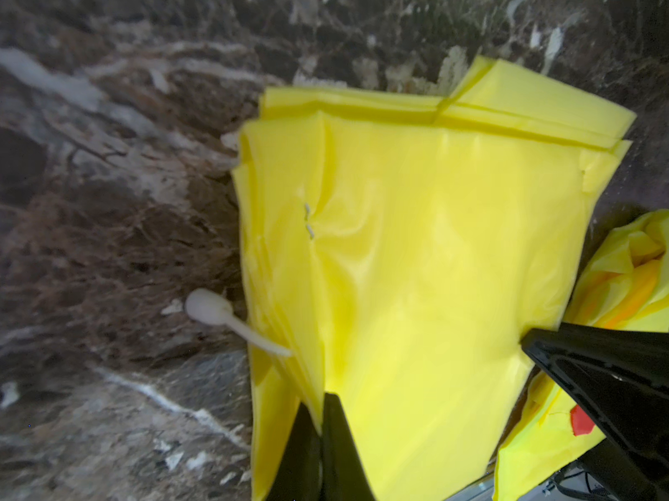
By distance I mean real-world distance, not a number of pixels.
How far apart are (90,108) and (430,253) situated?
111 mm

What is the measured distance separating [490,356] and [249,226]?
151 millimetres

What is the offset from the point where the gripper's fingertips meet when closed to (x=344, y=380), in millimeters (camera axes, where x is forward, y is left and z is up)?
(29, -9, -4)

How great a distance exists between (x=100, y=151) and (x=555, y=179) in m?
0.18

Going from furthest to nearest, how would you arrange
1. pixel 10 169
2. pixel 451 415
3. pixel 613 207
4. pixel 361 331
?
pixel 613 207 > pixel 451 415 > pixel 361 331 > pixel 10 169

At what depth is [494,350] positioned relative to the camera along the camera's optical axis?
163 mm

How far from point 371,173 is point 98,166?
3.03 inches

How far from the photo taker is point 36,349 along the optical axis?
74 mm

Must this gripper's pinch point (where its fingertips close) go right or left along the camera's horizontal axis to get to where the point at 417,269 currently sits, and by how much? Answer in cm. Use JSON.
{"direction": "right", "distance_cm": 3.7}

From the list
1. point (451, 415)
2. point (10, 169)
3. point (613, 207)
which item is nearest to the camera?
point (10, 169)

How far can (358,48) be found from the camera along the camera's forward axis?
0.276ft

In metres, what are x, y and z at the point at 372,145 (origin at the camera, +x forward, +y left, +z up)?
(0.094, -0.012, 0.033)

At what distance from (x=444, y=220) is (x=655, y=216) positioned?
206 millimetres

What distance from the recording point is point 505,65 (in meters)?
0.11

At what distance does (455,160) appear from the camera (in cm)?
10.9

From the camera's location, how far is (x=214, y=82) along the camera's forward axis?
0.07 metres

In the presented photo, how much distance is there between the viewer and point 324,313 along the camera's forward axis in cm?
10.7

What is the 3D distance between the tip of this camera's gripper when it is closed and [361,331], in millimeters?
32

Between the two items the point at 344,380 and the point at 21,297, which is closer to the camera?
the point at 21,297

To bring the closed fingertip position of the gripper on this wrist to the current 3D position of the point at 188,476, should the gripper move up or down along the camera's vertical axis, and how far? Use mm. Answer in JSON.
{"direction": "down", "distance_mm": 40}

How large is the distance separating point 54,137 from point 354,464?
0.323 feet

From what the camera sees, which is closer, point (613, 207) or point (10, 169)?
point (10, 169)

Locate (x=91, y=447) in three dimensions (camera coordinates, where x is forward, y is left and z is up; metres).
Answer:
(0.092, 0.083, -0.063)

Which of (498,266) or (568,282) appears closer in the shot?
(498,266)

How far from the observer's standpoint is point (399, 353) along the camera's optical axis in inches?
5.02

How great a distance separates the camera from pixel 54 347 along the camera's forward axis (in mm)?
76

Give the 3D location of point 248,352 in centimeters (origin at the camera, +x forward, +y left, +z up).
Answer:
(10.6, 3.3, -3.6)
